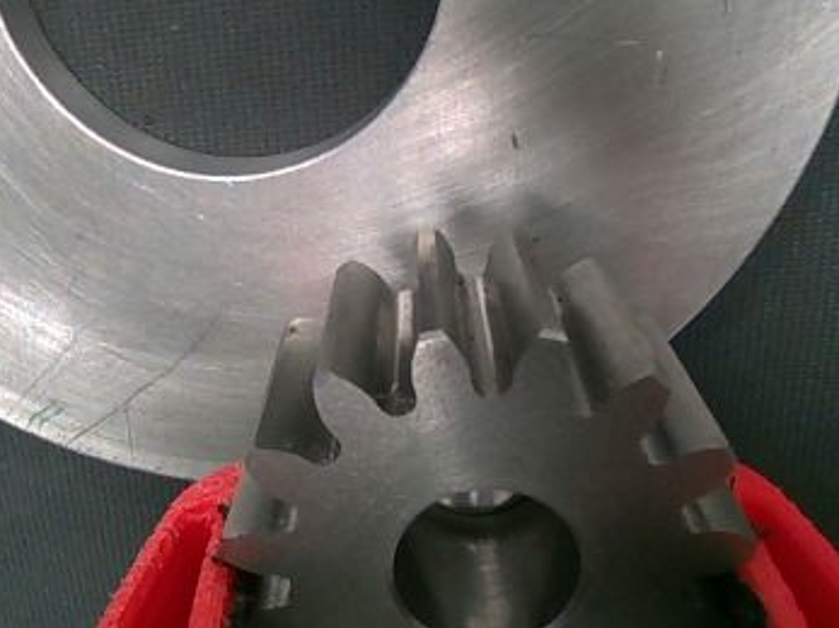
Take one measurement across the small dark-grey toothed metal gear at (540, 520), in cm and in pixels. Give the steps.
Actual size ≈ 3.7 cm
Endpoints: (258, 427), (703, 575)
Size in pixels = √((703 − 258)² + (575 − 427)²) = 469 px
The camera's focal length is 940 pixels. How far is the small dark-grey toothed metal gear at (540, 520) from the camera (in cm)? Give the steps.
Depth = focal length × actual size ÷ size in pixels = 940 × 3.7 ÷ 469 = 7.4 cm
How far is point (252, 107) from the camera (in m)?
0.110
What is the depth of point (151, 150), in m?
0.110
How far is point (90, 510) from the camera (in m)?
0.137
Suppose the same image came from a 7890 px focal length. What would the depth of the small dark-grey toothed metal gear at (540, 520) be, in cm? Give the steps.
Depth = focal length × actual size ÷ size in pixels = 7890 × 3.7 ÷ 469 = 62.2 cm
